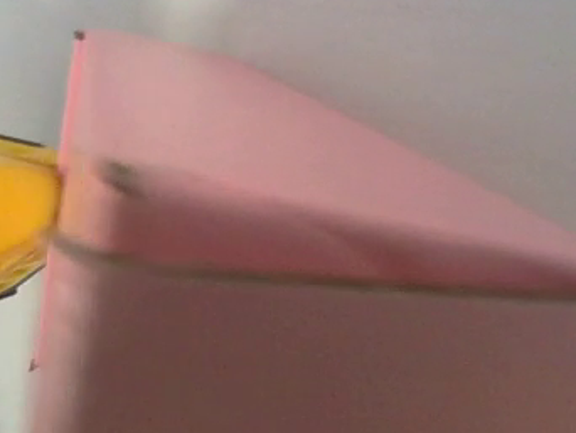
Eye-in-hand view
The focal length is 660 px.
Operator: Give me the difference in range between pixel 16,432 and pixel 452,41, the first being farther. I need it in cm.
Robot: 23.4
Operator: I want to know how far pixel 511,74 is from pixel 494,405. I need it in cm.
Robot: 7.2
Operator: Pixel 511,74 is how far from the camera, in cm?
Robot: 11.0
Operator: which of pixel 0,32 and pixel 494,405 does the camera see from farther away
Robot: pixel 0,32
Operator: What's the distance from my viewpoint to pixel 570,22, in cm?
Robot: 10.2
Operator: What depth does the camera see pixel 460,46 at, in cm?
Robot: 11.8
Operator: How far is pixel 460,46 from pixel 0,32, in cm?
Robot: 34.1
